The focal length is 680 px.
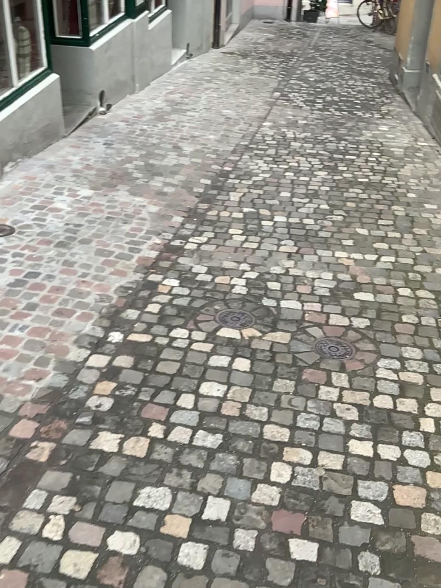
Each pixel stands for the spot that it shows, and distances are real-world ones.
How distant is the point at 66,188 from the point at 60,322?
5.86ft

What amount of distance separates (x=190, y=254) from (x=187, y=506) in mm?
1910

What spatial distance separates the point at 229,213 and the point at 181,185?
1.97ft

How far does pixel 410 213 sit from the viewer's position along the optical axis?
4555 millimetres

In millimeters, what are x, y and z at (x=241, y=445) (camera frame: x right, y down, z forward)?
(74, 532, 2405)

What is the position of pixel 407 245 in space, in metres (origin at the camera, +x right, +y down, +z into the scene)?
(1.12, -0.29, 4.08)

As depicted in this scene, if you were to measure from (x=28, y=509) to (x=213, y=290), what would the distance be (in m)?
1.63

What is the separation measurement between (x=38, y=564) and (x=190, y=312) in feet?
5.03

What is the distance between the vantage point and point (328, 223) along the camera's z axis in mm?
4370

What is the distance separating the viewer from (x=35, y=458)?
89.6 inches

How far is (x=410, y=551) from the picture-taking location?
2033mm

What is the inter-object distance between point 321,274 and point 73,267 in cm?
133

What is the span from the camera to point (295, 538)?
2.05m

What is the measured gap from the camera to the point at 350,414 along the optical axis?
2594 millimetres

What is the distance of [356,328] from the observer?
317 cm

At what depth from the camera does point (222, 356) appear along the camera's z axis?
2.91 meters

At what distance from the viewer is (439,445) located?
2458 millimetres

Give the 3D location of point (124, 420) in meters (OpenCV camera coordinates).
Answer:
(-0.35, 0.46, 2.50)
